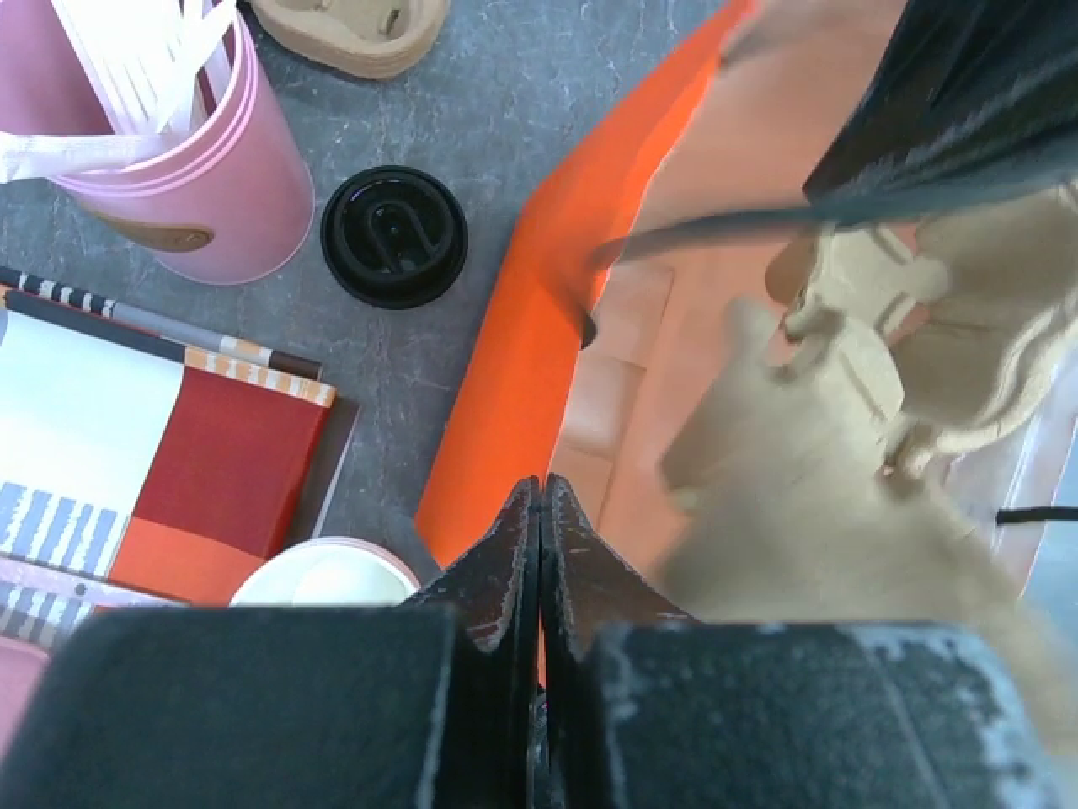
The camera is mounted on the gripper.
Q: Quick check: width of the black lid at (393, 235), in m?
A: 0.088 meters.
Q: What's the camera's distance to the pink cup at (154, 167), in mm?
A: 250 millimeters.
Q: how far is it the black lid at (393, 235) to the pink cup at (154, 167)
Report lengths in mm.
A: 157 millimeters.
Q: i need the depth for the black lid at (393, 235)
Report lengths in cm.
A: 39.5 centimeters.
